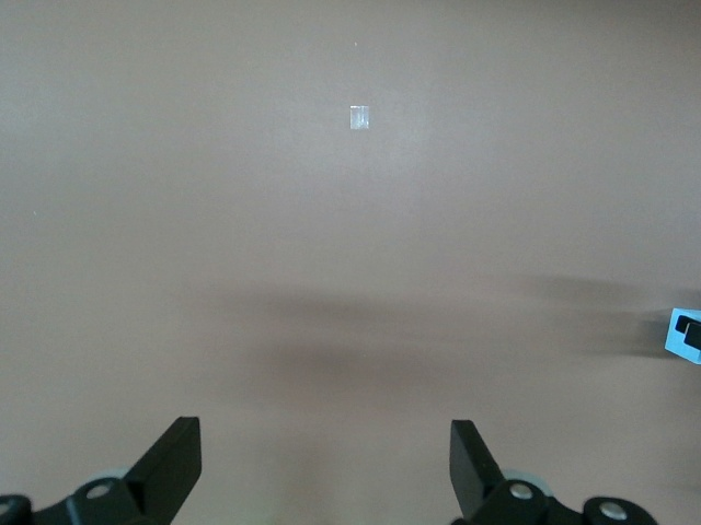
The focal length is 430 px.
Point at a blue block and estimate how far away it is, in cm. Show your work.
Location: (682, 343)
Opposite edges: (682, 310), (682, 357)
Size in the image = 357 - 310 = 47 px
Physical size ≈ 6.3 cm
Distance = focal length * physical size / size in the image = 430 * 6.3 / 47 = 57.6 cm
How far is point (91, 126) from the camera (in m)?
0.57
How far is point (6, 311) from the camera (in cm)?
61.8
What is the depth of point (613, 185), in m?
0.57
